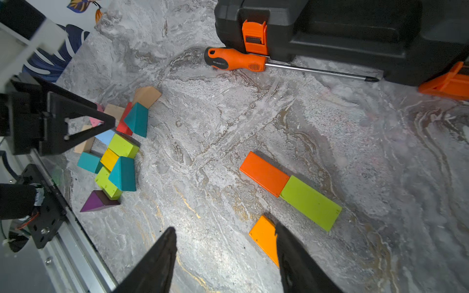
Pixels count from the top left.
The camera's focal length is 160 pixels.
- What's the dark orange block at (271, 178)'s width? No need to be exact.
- roughly 1 in
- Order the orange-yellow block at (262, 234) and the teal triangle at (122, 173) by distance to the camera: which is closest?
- the orange-yellow block
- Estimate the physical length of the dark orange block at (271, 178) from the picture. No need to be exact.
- roughly 2 in
